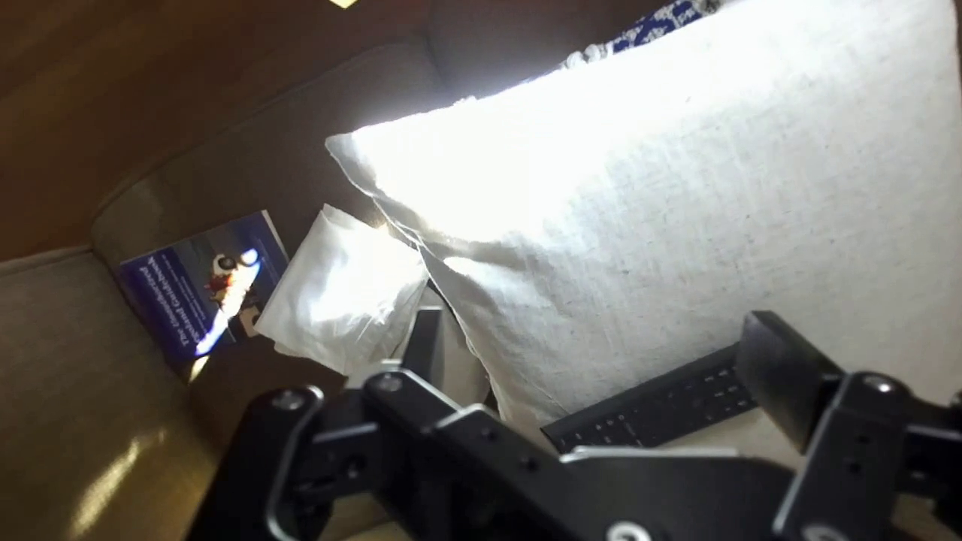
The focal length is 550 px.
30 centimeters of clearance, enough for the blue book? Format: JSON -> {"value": true}
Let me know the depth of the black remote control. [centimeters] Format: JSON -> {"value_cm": 36.8}
